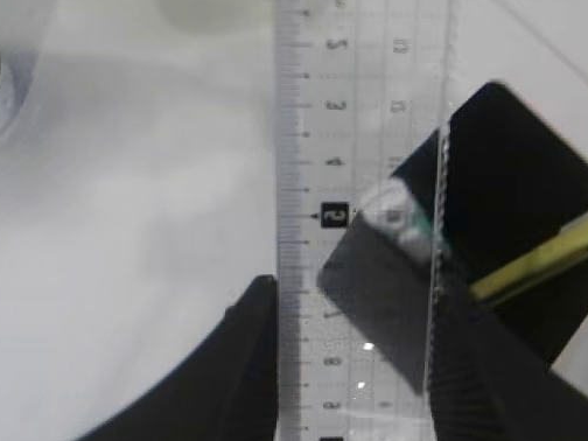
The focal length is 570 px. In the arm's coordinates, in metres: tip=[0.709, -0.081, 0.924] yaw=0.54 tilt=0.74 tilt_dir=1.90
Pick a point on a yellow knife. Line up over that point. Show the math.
Yellow knife: pixel (560, 252)
Going straight down, the gripper lands at: (352, 291)
Gap right in the image ≈ 0.090 m
Gap up in the image ≈ 0.020 m
Image right, in the arm's axes = (cos(yaw), sin(yaw)) = (cos(0.54), sin(0.54)) = (0.858, 0.514)
Image up, in the arm's axes = (-sin(yaw), cos(yaw)) = (-0.514, 0.858)
Move = gap right × image right + gap up × image up = 0.090 × (0.858, 0.514) + 0.020 × (-0.514, 0.858) = (0.067, 0.063) m
New position = tip + move = (0.709, -0.081) + (0.067, 0.063) = (0.776, -0.018) m
Length of the move = √(0.067² + 0.063²) = 0.092 m
Lined up before moving (within 0.02 m)? 0.092 ≥ 0.02, so no
